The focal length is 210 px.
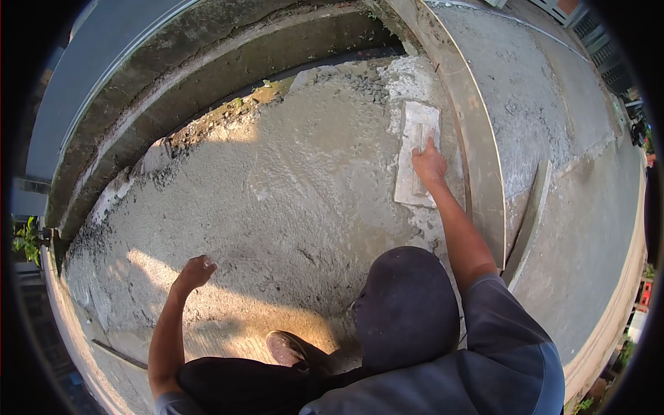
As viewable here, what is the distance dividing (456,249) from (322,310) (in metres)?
0.420

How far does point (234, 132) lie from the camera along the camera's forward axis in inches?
24.84

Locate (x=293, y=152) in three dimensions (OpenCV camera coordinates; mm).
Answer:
(-132, -192, 616)

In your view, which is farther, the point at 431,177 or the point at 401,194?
the point at 401,194

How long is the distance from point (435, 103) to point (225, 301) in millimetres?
976

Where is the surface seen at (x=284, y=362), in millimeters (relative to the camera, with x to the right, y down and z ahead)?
(-169, 464, 537)

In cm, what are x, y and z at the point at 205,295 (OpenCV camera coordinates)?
(-46.4, 27.9, 60.5)

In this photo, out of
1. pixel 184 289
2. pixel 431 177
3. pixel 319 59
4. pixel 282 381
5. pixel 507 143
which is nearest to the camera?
pixel 282 381

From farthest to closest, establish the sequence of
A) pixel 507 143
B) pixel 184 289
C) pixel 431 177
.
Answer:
pixel 507 143 → pixel 431 177 → pixel 184 289

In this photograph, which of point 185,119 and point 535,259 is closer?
point 535,259

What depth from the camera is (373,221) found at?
60.8 centimetres

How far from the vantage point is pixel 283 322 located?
1.946 ft

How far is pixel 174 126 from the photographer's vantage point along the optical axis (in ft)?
3.494

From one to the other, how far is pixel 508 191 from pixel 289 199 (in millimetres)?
762

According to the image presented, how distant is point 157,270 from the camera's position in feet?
2.017

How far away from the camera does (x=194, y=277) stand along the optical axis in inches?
16.21

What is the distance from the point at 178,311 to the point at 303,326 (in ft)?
1.263

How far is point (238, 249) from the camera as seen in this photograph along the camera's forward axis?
0.609m

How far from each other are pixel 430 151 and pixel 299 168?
373 mm

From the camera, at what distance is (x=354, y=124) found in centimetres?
61.4

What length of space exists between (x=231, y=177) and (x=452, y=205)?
2.100ft

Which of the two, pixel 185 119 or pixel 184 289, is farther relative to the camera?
pixel 185 119

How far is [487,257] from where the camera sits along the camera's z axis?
0.342 m
